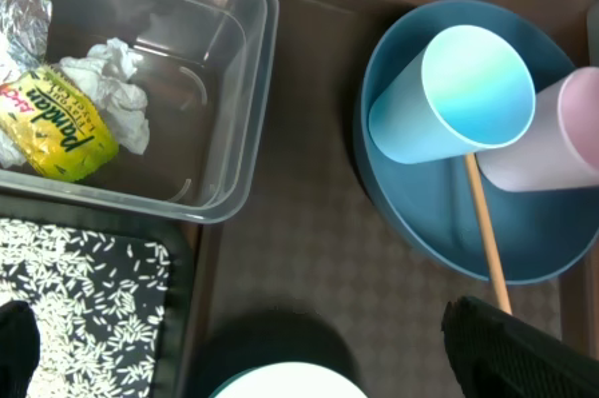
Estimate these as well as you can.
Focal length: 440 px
the pink cup sideways correction (millimetres; positive means right) = +218
the pale blue bowl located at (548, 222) left or right of hand = right
forward distance from the gripper tips along the tool axis to the pink cup (millimetres) = 177
